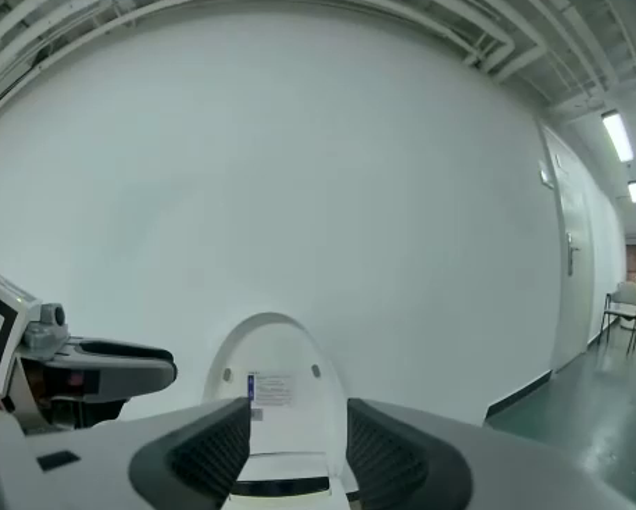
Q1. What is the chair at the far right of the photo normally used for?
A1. Sitting on

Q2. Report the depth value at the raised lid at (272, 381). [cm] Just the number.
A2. 53.3

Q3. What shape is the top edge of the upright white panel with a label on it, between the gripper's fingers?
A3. Its top edge is a rounded arch.

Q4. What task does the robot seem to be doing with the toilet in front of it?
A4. Raising or lowering its lid or seat

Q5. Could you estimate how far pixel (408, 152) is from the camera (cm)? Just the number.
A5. 80.8

